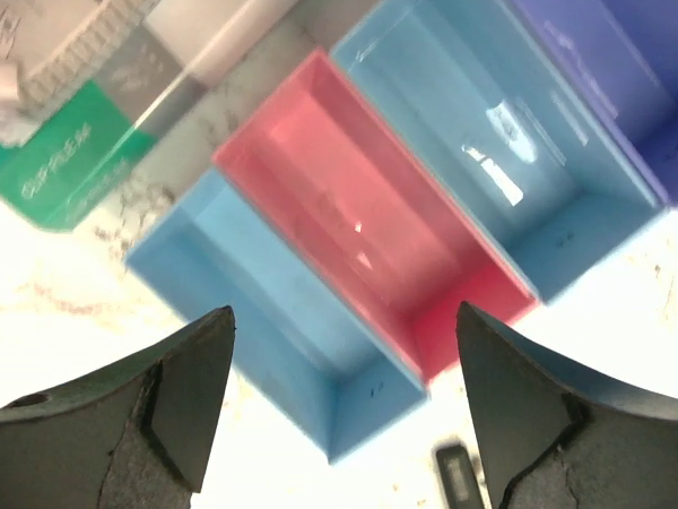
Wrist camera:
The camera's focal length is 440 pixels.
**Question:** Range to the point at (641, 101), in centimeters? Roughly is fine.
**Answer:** 27 centimeters

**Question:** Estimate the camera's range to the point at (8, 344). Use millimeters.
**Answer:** 327 millimeters

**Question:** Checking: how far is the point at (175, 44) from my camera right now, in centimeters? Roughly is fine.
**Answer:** 23 centimeters

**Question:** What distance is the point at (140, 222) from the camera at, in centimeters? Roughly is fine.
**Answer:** 30 centimeters

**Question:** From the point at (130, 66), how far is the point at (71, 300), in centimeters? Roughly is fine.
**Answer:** 17 centimeters

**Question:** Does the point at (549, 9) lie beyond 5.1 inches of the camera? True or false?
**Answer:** true

